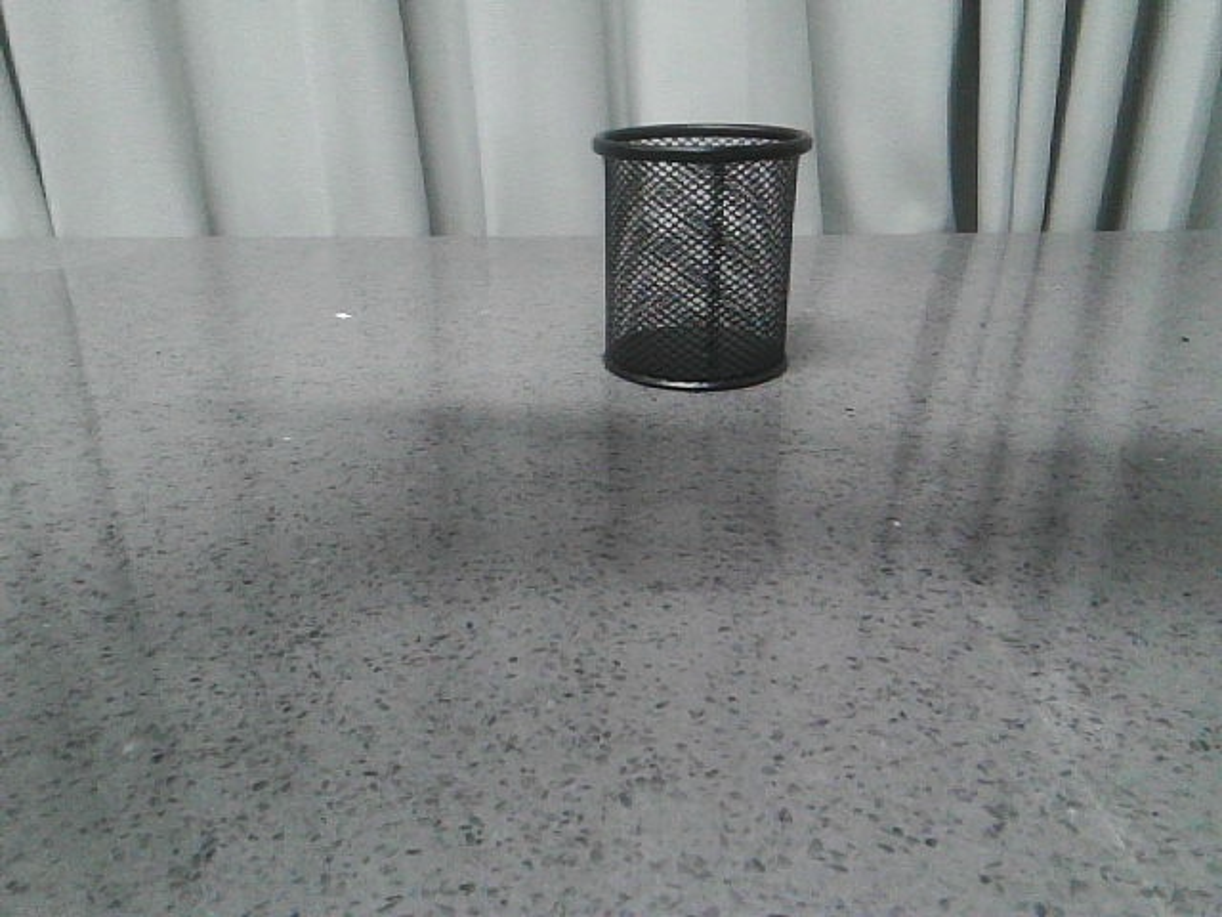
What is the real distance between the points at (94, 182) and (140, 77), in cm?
8.1
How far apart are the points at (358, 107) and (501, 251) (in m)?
0.13
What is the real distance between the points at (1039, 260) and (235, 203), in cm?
60.5
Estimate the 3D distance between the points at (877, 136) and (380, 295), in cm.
38.0
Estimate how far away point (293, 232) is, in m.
0.70
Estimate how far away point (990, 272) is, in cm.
69.6
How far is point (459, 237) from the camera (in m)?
0.72
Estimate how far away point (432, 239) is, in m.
0.71
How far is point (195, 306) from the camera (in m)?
0.69
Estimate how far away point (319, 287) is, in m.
0.72
